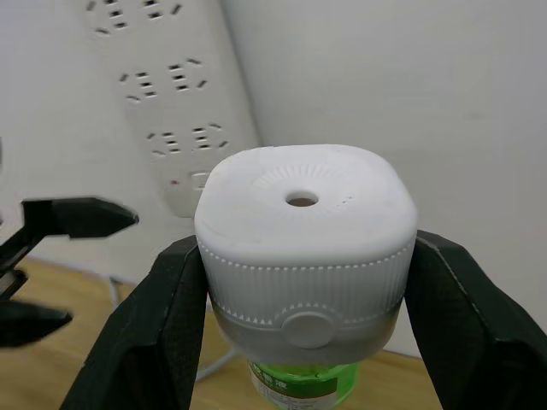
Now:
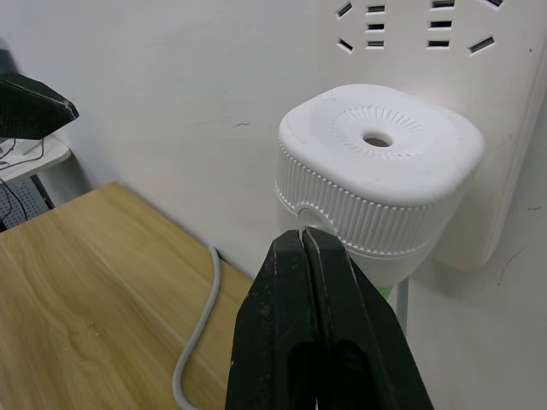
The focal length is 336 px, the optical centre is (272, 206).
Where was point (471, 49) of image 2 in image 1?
[198, 86]
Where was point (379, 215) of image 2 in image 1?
moved
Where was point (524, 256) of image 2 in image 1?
hidden
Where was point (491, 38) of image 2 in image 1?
[203, 81]
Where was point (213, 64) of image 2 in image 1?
[59, 120]
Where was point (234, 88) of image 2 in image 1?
[82, 135]
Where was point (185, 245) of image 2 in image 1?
[82, 284]
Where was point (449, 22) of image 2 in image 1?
[182, 76]
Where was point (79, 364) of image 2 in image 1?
out of view
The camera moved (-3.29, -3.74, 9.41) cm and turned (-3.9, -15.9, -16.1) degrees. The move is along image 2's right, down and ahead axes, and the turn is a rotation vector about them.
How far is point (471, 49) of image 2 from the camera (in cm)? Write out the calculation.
Match in image 1: (198, 86)
Lens distortion: small
Without the rotation = (198, 86) rotated by (3.9, 15.9, 16.1) degrees = (331, 58)
Parallax in x = 331 - 471 = -140 px
Pixels from centre = 331 - 272 = 59 px
Depth = (focal length * move right - pixels from centre * move ahead) / parallax = (336 * (-3.29) - 59 * 9.41) / (-140) = (-1105.44 - 555.19) / (-140) = -1660.63 / (-140) = 11.9 cm
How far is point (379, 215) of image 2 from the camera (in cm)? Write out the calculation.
Match in image 1: it moved, so can't triangulate
Depth by eye ≈ 8.8 cm
